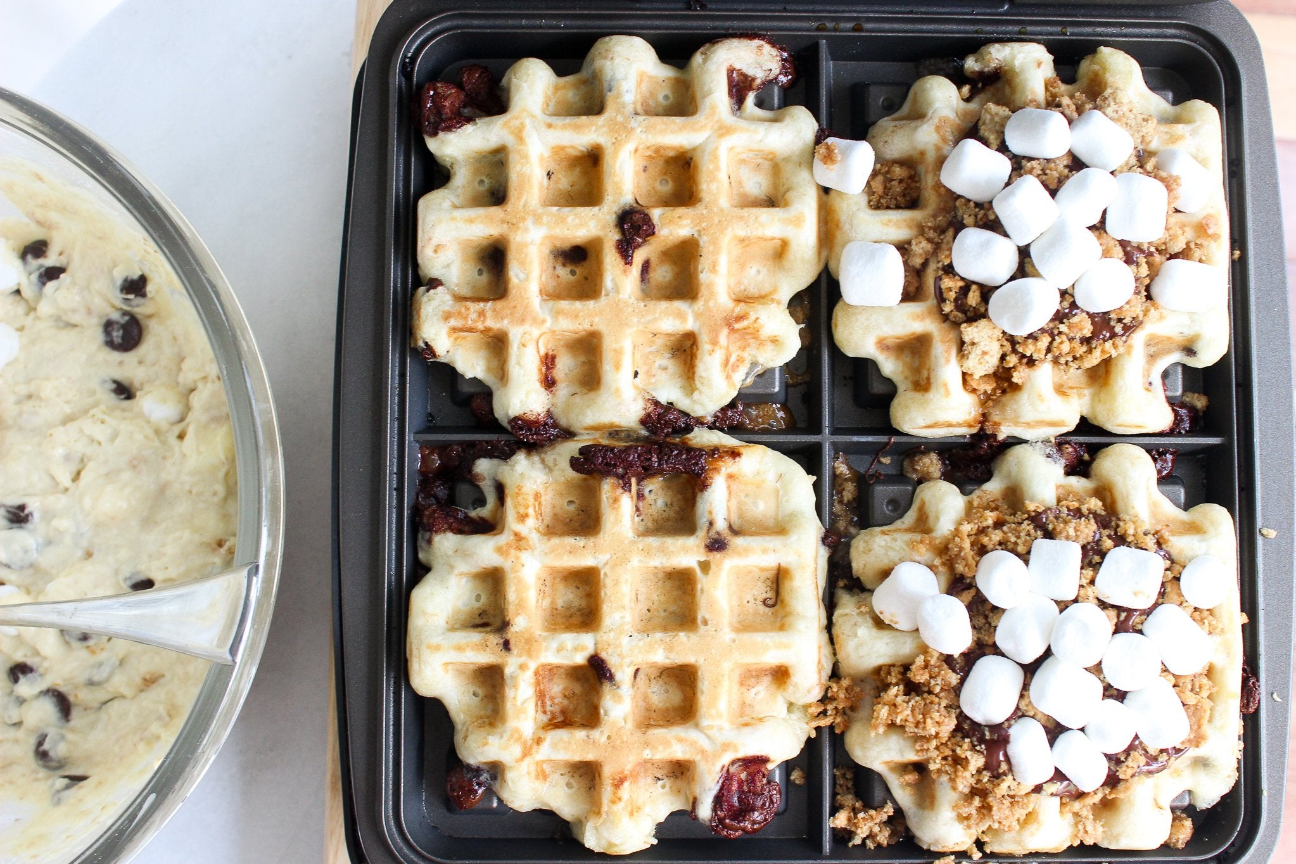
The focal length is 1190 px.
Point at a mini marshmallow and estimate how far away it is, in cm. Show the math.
Pixel: (1029, 752)
Opposite edges: (1023, 717), (1035, 784)
Size in the image = √((1035 - 1023)² + (784 - 717)²) = 68 px
Real size ≈ 1.6 cm
Distance = focal length × real size / size in the image = 1190 × 1.6 / 68 = 28.0 cm
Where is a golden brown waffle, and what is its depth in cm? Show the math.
Pixel: (626, 632)
Opposite edges: (447, 706), (825, 551)
Size in the image = √((825 - 447)² + (706 - 551)²) = 409 px
Real size ≈ 10.1 cm
Distance = focal length × real size / size in the image = 1190 × 10.1 / 409 = 29.4 cm
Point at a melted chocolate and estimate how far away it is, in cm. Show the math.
Pixel: (645, 460)
Opposite edges: (572, 462), (728, 455)
Size in the image = √((728 - 572)² + (462 - 455)²) = 156 px
Real size ≈ 3.9 cm
Distance = focal length × real size / size in the image = 1190 × 3.9 / 156 = 29.8 cm
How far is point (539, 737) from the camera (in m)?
0.291
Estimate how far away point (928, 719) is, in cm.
28.6
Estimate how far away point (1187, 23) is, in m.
0.303
